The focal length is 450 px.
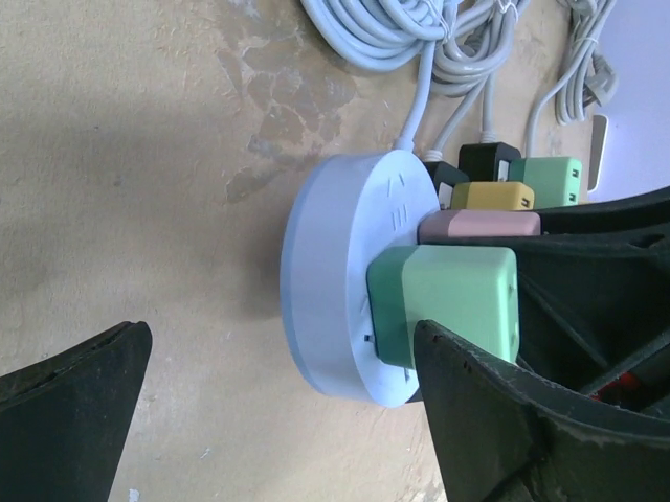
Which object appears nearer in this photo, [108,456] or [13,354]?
[108,456]

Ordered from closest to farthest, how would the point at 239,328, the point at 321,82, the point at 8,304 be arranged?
the point at 8,304 < the point at 239,328 < the point at 321,82

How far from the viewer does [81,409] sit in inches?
3.85

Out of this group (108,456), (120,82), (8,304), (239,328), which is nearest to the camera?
(108,456)

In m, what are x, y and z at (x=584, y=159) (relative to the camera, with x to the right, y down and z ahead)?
(0.327, -0.120, 0.614)

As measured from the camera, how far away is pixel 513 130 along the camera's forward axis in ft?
1.462

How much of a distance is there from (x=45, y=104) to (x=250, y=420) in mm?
176

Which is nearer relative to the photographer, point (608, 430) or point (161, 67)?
point (608, 430)

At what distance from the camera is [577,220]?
0.188 metres

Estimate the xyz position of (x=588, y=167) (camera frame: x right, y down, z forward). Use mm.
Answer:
(340, -112, 627)

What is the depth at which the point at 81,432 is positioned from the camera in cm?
9.8

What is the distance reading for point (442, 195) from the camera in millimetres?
299

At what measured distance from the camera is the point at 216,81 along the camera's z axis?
0.677 feet

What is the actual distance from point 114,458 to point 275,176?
0.513ft

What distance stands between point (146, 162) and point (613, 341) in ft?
0.628

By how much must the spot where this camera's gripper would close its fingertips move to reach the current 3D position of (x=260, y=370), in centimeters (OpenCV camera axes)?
(-2.2, 3.8, 9.2)

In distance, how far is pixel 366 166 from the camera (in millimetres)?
167

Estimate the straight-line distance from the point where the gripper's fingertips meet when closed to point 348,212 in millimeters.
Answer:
46

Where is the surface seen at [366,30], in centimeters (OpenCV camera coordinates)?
(1.7, -12.0, 24.6)

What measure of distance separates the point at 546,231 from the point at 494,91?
0.260 metres

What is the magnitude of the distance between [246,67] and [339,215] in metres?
0.109

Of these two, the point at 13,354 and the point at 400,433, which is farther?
the point at 400,433

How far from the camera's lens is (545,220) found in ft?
0.638

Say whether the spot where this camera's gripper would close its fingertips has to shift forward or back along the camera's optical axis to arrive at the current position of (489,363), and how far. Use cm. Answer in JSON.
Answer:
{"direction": "back", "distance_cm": 4.2}

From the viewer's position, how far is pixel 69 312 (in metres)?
0.167

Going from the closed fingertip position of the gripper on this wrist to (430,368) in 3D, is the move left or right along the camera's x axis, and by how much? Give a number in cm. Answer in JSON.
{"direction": "right", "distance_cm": 4.6}

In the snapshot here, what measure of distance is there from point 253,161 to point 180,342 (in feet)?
0.312
